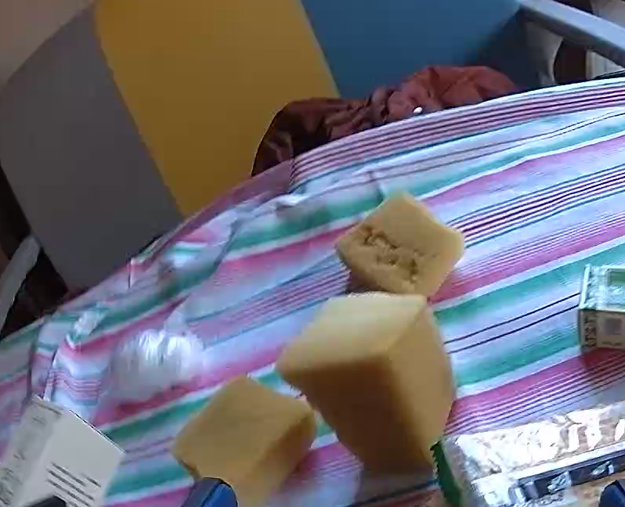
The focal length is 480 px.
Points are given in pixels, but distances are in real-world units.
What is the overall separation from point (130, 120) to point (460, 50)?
25.18 inches

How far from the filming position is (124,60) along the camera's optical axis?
2.810ft

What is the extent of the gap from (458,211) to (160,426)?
0.260 meters

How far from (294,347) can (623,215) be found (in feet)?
0.759

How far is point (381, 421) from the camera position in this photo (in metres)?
0.186

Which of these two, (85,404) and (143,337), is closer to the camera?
(143,337)

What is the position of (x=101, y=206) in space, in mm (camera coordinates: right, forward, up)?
(-464, 983, 118)

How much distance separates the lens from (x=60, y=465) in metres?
0.219

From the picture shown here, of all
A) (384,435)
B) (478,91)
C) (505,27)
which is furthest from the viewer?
(505,27)

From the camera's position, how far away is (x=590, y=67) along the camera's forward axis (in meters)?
1.060

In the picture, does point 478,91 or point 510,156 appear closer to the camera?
point 510,156

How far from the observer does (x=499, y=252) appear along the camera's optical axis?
291 mm

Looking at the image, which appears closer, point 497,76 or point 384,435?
point 384,435

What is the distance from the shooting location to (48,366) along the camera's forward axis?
42.2 centimetres

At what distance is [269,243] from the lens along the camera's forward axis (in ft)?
1.265

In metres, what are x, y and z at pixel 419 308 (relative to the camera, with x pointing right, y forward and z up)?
(0.042, 0.183, -0.021)

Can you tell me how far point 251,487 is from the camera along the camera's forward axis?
21.3cm

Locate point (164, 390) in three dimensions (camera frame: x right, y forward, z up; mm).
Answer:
(-107, 319, -91)

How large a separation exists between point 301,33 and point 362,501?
806 millimetres

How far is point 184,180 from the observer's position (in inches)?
37.43

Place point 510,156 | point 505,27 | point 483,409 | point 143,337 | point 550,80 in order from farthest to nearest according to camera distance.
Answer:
point 550,80, point 505,27, point 510,156, point 143,337, point 483,409

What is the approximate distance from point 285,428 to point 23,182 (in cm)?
104.4
